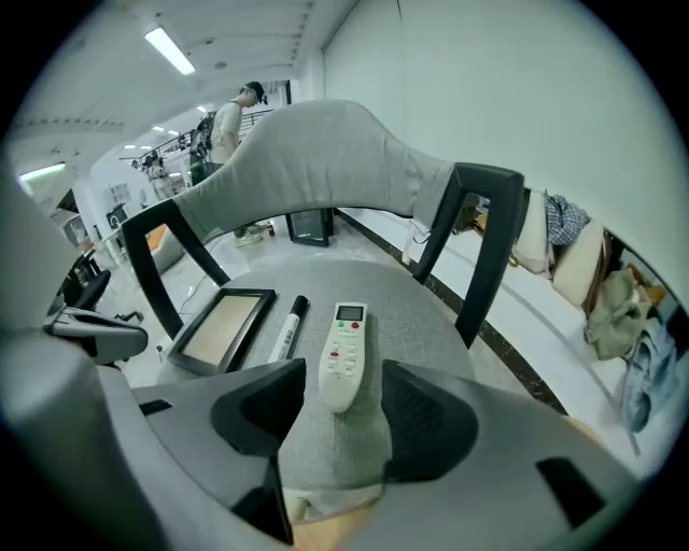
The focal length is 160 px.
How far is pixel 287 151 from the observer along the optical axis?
0.983ft

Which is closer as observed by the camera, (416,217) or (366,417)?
(366,417)

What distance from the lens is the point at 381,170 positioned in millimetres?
289

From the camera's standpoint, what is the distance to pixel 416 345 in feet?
0.574

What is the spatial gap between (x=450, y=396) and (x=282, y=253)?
1.403 meters

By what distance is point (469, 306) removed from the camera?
177 mm

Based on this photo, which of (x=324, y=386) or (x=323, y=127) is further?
(x=323, y=127)

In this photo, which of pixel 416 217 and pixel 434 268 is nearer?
pixel 416 217

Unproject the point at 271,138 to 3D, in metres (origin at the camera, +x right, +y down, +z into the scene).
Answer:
(-0.163, -0.314, 0.279)

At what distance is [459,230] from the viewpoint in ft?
1.960

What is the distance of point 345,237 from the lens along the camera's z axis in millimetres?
1483

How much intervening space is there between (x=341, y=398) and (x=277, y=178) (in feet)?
1.363

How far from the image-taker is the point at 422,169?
0.747ft

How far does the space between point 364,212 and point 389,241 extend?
41.2 centimetres

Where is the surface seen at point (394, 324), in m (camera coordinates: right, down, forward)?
(0.064, 0.059, 0.203)

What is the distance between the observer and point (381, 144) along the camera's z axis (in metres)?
0.268

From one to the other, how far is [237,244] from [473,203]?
6.423 feet
